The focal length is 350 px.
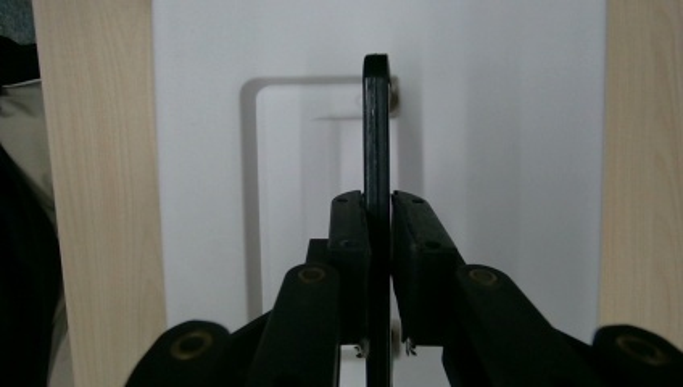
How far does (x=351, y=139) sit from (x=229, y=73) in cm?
5.8

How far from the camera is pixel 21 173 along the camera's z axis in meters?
0.34

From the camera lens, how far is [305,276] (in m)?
0.07

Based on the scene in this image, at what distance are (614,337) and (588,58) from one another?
131 millimetres

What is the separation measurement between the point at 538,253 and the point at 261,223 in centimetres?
12.8

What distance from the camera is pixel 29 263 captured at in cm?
33.0

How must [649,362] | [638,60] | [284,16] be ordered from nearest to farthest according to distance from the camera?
[649,362] → [284,16] → [638,60]

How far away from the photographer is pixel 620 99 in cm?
28.0

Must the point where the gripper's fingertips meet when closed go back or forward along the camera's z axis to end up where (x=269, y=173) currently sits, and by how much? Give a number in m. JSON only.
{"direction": "forward", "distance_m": 0.044}

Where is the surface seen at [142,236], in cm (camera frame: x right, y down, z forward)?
(-15.7, 3.4, 27.7)

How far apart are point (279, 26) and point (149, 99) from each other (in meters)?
0.18

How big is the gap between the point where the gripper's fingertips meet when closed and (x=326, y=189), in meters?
0.05

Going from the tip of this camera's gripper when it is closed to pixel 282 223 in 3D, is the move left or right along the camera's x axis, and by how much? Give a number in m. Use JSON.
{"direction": "left", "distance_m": 0.036}

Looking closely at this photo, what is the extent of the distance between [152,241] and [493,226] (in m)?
0.25

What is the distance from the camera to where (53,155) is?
0.27 meters

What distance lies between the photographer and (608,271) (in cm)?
29.1

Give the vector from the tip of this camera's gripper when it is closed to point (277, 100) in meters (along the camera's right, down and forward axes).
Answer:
(-0.035, -0.045, 0.035)

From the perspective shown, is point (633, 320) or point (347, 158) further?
point (633, 320)

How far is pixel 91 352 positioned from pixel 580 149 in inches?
14.36

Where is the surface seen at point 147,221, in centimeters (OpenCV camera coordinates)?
(-15.3, 2.3, 27.6)

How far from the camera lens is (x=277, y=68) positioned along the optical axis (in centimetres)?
14.4

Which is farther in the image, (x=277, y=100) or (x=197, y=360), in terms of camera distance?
(x=277, y=100)

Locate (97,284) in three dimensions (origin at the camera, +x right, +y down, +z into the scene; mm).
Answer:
(-195, 73, 278)

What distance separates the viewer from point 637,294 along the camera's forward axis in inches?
11.54

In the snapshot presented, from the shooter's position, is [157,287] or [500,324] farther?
[157,287]

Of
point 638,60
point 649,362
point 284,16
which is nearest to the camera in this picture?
point 649,362

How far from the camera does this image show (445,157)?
154mm
